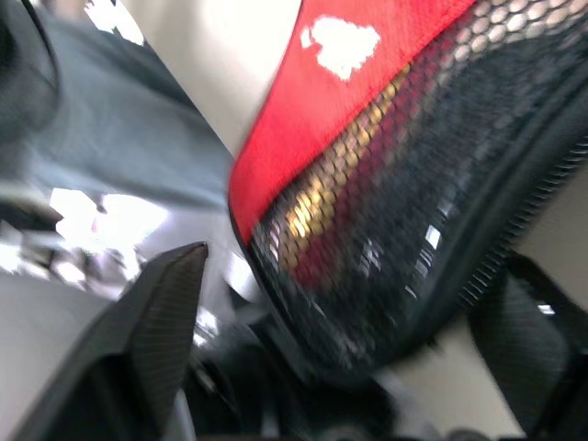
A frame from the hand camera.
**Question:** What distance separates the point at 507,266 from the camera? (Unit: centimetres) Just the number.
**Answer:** 8.0

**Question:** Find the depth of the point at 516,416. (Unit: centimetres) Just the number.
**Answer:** 7.6

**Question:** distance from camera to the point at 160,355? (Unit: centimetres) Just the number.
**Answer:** 7.1

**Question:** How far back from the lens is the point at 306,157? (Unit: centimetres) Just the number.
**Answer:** 13.1

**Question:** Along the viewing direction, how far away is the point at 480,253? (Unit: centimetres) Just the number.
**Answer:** 8.2

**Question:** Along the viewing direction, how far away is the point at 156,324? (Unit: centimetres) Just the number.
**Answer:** 6.9

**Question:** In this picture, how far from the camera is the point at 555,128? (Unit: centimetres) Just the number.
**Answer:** 7.3

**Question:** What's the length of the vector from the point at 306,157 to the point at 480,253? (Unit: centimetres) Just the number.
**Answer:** 6.9

